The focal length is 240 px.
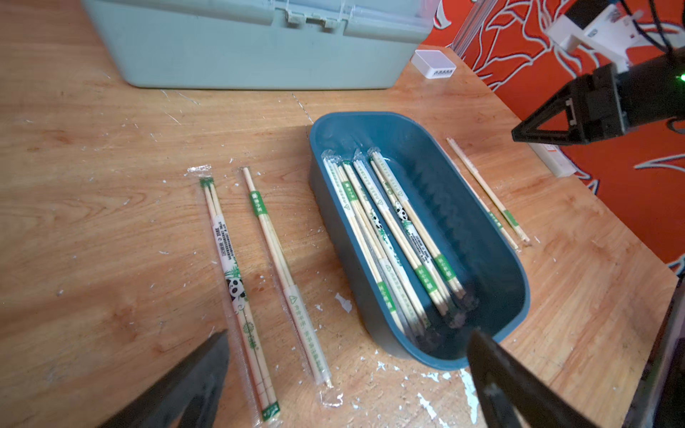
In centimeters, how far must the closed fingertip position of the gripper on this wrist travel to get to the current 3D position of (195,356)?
5.3

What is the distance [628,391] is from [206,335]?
455 mm

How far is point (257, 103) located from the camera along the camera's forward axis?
0.322 m

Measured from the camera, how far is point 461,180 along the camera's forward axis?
0.274 meters

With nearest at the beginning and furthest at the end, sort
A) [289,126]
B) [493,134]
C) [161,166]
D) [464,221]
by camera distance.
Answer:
[161,166]
[464,221]
[289,126]
[493,134]

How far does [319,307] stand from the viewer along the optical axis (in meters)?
0.216

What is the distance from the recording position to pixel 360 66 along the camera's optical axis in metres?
0.369

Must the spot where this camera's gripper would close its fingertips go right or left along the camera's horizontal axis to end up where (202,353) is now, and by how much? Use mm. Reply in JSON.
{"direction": "left", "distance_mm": 49}

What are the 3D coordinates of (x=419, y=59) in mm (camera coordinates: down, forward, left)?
(-318, 548, -168)

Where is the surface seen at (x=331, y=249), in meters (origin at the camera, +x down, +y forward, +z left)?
(0.040, 0.249, 0.015)

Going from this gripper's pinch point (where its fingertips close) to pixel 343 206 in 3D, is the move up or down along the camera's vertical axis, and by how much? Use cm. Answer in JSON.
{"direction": "up", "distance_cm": 5.2}

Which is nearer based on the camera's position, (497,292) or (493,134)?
(497,292)

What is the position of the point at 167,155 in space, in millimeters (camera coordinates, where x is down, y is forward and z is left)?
(-50, 243, 181)

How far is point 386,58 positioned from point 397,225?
0.838ft

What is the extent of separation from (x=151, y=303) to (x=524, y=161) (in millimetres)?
610

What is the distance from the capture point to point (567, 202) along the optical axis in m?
0.456

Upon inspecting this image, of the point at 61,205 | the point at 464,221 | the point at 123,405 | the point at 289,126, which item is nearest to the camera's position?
the point at 123,405

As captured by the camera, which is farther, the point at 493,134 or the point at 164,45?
the point at 493,134

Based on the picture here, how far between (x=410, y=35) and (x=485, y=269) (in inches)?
12.54

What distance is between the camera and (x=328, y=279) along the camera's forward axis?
9.13 inches

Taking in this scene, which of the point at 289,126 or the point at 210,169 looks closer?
the point at 210,169

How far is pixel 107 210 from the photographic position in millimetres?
200

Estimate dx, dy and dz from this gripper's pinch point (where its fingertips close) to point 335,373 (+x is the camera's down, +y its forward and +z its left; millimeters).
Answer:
(75, 98, 8)

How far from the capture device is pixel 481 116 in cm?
52.9

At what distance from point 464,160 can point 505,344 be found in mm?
263

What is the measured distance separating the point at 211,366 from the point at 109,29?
293mm

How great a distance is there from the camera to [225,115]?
29.4 centimetres
